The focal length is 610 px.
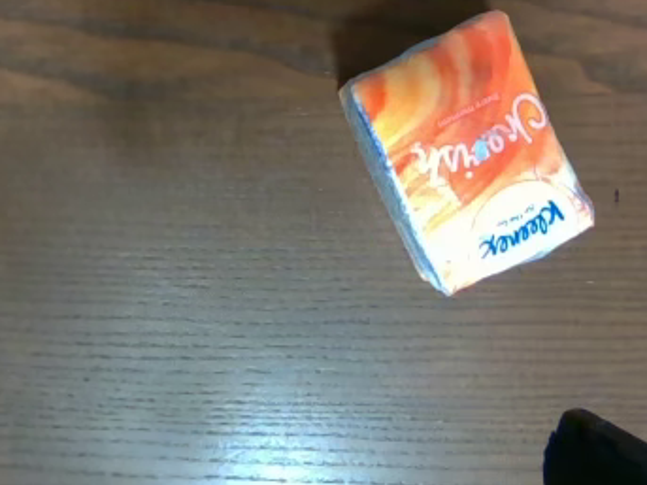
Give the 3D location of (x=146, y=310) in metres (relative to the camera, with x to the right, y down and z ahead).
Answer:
(-0.063, 0.024, 0.211)

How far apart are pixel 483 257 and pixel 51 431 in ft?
0.529

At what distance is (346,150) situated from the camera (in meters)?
0.211

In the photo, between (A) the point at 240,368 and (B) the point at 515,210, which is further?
(A) the point at 240,368

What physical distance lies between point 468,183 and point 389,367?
7.6cm

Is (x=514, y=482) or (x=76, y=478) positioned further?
(x=514, y=482)

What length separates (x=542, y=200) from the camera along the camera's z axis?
191mm

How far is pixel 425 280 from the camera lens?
0.731ft

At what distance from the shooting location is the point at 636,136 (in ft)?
0.736

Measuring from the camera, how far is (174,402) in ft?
0.716

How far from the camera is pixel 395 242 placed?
0.720 ft

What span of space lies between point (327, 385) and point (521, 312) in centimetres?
7.5

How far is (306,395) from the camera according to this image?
224mm

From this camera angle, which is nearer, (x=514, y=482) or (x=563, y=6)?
(x=563, y=6)

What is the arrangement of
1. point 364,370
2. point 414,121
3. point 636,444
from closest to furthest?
point 636,444
point 414,121
point 364,370

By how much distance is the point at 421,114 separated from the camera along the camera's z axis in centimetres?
18.3

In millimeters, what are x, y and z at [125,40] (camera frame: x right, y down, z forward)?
(-66, -67, 195)

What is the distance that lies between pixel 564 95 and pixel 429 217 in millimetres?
73

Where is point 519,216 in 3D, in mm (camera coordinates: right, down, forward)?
(58, -8, 191)

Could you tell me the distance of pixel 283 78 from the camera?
0.671 ft

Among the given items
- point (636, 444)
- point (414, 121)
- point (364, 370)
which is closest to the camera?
point (636, 444)

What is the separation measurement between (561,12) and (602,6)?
1.4cm
